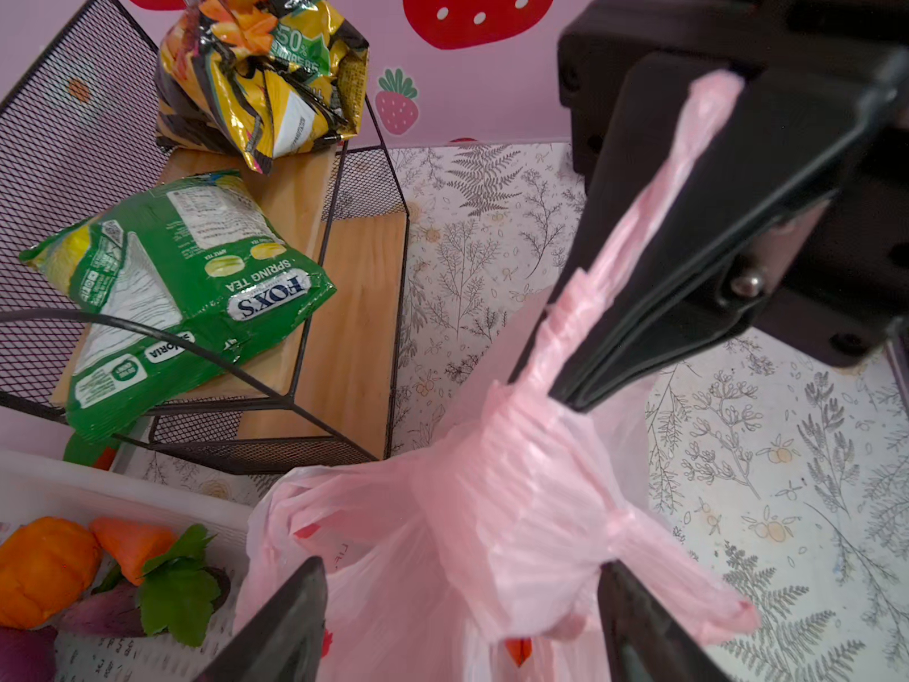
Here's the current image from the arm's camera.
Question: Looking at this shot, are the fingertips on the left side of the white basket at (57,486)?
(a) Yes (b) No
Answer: (b)

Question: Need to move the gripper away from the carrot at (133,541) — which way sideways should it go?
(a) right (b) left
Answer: (a)

